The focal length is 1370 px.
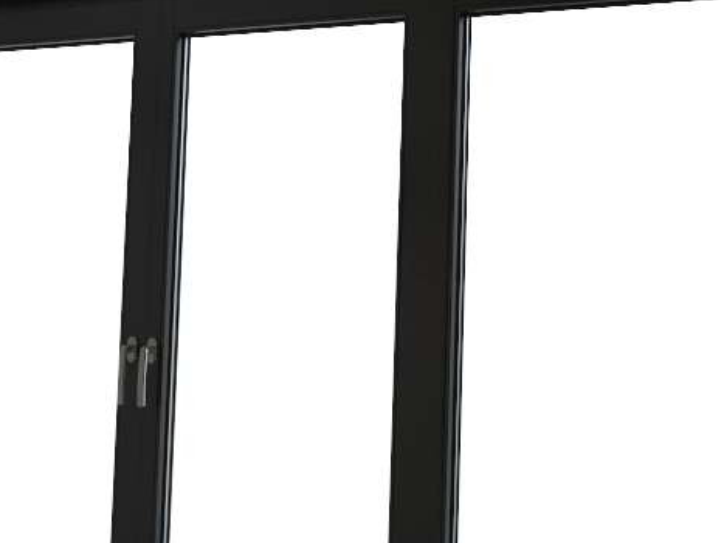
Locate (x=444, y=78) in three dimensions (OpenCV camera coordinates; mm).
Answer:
(220, -520, 3668)

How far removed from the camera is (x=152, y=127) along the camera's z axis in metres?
4.27

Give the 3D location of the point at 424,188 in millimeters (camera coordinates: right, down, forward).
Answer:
(168, -224, 3702)

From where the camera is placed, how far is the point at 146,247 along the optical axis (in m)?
4.28

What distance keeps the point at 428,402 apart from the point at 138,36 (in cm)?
152

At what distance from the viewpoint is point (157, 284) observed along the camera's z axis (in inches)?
167

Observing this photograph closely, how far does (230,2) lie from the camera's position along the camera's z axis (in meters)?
4.10

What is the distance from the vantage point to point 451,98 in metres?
3.65

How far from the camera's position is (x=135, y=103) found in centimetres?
432

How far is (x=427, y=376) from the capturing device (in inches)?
145

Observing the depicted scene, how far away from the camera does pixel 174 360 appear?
427 centimetres

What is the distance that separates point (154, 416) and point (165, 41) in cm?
113

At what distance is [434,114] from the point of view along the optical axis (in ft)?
12.1

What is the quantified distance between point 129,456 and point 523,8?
6.01 ft

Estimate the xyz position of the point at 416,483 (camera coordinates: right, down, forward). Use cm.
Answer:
(15, 56, 371)
